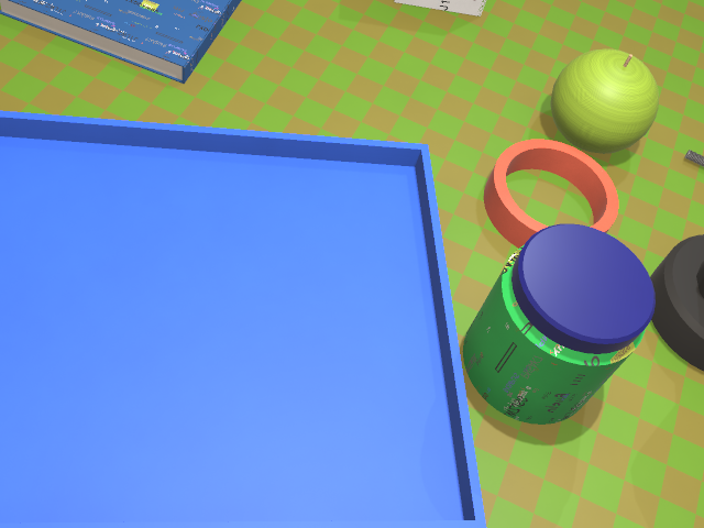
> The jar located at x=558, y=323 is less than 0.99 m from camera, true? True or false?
true
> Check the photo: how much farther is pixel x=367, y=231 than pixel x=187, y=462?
roughly 0.115 m
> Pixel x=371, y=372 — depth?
roughly 0.537 m
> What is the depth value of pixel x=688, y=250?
roughly 0.601 m
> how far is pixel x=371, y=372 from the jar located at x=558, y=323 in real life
roughly 0.128 m
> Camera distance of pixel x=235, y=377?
roughly 0.518 m
